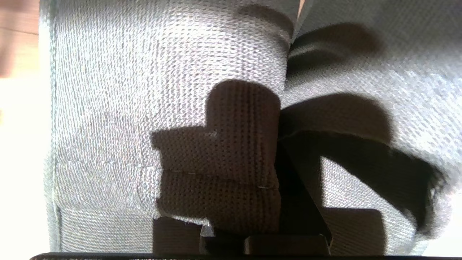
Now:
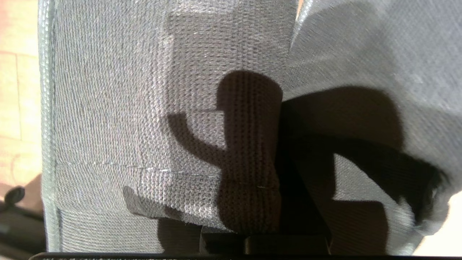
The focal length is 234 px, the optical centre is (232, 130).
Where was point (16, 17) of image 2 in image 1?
out of view
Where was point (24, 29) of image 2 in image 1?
out of view
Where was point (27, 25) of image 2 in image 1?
out of view
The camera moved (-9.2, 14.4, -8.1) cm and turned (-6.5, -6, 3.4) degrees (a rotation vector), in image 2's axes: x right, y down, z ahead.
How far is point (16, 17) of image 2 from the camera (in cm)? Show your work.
Match in image 1: out of view, so can't triangulate
Estimated depth ≈ 49.2 cm
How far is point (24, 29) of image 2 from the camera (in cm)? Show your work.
Match in image 1: out of view, so can't triangulate
Estimated depth ≈ 49.3 cm
